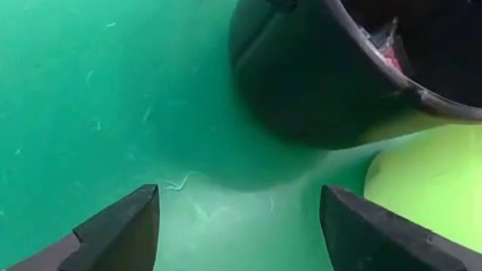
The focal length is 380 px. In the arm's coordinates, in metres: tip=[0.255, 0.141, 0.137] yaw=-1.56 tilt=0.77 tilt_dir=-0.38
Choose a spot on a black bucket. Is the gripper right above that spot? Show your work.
Black bucket: pixel (387, 33)
Spot straight below the gripper: (148, 244)
Offset right in the image ≈ 0.168 m
Offset up in the image ≈ 0.159 m
Image right, in the arm's axes = (cos(yaw), sin(yaw)) = (cos(-1.56), sin(-1.56)) = (0.011, -1.000)
Image up, in the arm's axes = (-sin(yaw), cos(yaw)) = (1.000, 0.011)
Move = offset right · image right + offset up · image up = 0.168 · (0.011, -1.000) + 0.159 · (1.000, 0.011) = (0.161, -0.166) m
Target = tip + move = (0.255, 0.141) + (0.161, -0.166) = (0.416, -0.025) m
Length of the move = √(0.161² + (-0.166)²) = 0.231 m
Lined up (within 0.02 m)? 0.231 ≥ 0.02, so no
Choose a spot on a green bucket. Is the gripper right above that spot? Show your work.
Green bucket: pixel (475, 181)
Spot straight below the gripper: (148, 244)
Offset right in the image ≈ 0.167 m
Offset up in the image ≈ 0.031 m
Image right, in the arm's axes = (cos(yaw), sin(yaw)) = (cos(-1.56), sin(-1.56)) = (0.011, -1.000)
Image up, in the arm's axes = (-sin(yaw), cos(yaw)) = (1.000, 0.011)
Move = offset right · image right + offset up · image up = 0.167 · (0.011, -1.000) + 0.031 · (1.000, 0.011) = (0.033, -0.167) m
Target = tip + move = (0.255, 0.141) + (0.033, -0.167) = (0.288, -0.026) m
Length of the move = √(0.033² + (-0.167)²) = 0.170 m
Lined up (within 0.02 m)? 0.170 ≥ 0.02, so no
